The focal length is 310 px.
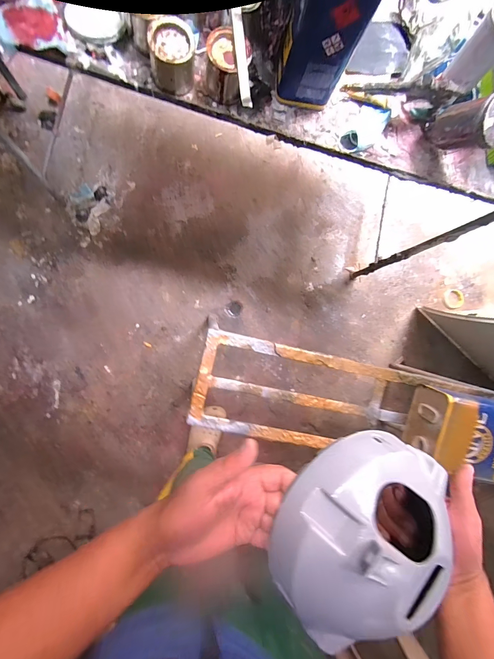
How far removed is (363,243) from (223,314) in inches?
26.21

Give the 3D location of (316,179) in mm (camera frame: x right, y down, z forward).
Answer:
(292, -630, 1304)

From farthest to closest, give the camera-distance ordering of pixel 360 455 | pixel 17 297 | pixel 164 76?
1. pixel 17 297
2. pixel 164 76
3. pixel 360 455

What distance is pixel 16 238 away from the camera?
1.137m

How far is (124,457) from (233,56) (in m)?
1.196

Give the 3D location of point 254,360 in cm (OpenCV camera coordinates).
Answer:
(3.0, 12.1, 123.3)

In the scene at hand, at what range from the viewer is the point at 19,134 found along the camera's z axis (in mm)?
1154

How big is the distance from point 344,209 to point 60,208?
1.111 m

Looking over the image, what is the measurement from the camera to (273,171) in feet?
4.180

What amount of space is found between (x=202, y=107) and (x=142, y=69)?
118 mm

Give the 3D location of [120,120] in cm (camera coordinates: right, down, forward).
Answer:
(-48.0, -79.4, 118.5)

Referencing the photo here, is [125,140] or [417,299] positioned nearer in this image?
[125,140]

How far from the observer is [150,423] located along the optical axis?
1.174 meters

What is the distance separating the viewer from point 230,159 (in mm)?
1250

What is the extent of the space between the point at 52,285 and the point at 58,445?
1.907ft

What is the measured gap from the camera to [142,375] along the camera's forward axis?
117.8 cm

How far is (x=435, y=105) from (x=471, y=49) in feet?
0.281

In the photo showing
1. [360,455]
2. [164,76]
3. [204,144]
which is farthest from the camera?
[204,144]

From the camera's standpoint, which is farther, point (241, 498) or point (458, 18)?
point (458, 18)

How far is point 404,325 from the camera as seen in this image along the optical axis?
133.6cm

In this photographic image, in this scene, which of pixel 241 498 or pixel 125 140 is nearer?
pixel 241 498

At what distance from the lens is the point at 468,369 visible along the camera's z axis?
1.421m

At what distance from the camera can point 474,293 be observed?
1.386 meters
